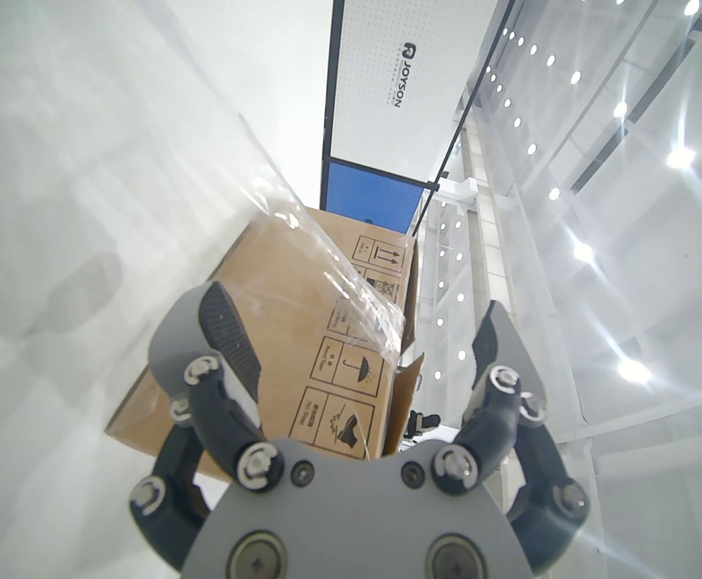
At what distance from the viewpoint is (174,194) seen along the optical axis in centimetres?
14.6

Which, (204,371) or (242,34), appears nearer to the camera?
(204,371)

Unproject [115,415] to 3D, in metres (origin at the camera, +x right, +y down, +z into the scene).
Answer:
(-0.140, 0.073, 0.142)

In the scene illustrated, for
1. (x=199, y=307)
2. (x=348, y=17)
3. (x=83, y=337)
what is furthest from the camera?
(x=348, y=17)

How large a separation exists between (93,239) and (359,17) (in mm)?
2280

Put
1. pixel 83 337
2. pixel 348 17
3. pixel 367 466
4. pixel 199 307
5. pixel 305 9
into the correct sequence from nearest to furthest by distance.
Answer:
pixel 367 466
pixel 199 307
pixel 83 337
pixel 305 9
pixel 348 17

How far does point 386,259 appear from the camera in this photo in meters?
0.254

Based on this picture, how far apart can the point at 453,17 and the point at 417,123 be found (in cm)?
65.2

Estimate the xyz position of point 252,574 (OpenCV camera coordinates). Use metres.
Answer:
(-0.022, 0.060, 0.050)

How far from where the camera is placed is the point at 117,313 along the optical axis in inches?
5.13

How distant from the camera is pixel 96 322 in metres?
0.120

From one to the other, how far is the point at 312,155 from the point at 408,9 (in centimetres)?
195.8

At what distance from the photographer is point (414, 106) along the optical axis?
190.7 cm

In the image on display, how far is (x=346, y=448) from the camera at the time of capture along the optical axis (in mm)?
159

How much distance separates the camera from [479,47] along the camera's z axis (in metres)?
1.564

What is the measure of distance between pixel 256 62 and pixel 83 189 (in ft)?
0.494

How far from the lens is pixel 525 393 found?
0.079 meters

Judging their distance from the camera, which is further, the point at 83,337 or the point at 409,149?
the point at 409,149

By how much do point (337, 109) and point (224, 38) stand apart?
2.300 metres

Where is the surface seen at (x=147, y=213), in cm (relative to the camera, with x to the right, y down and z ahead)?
(-10.9, -4.0, 13.1)

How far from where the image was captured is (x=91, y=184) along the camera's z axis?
100mm

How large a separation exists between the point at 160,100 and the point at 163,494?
0.161 m

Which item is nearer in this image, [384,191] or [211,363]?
[211,363]
